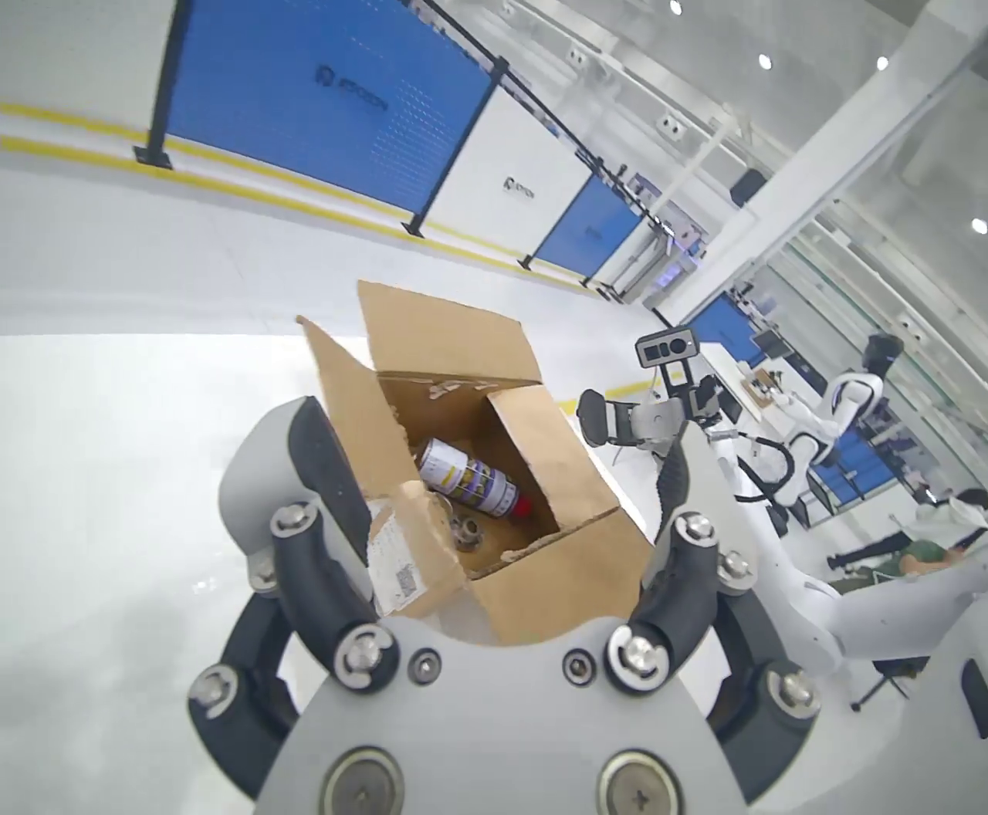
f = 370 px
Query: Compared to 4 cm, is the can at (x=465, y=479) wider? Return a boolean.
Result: True
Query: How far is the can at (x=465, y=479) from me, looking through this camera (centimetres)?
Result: I'd estimate 51.7 cm.
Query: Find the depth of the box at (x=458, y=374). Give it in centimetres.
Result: It's roughly 49.4 cm from the lens.
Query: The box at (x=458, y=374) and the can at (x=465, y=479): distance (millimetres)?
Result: 147 mm or so.
